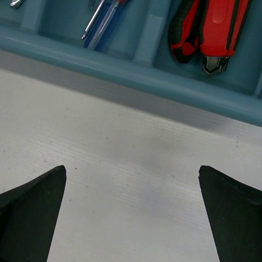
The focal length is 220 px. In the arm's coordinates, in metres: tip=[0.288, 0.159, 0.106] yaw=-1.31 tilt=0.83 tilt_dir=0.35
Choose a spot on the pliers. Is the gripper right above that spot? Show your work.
Pliers: pixel (216, 25)
Spot straight below the gripper: (141, 154)
Gap right in the image ≈ 0.076 m
Gap up in the image ≈ 0.131 m
Image right, in the arm's axes = (cos(yaw), sin(yaw)) = (cos(-1.31), sin(-1.31)) = (0.258, -0.966)
Image up, in the arm's axes = (-sin(yaw), cos(yaw)) = (0.966, 0.258)
Move = gap right × image right + gap up × image up = 0.076 × (0.258, -0.966) + 0.131 × (0.966, 0.258) = (0.146, -0.040) m
New position = tip + move = (0.288, 0.159) + (0.146, -0.040) = (0.434, 0.119) m
Length of the move = √(0.146² + (-0.040)²) = 0.151 m
Lined up (within 0.02 m)? 0.151 ≥ 0.02, so no
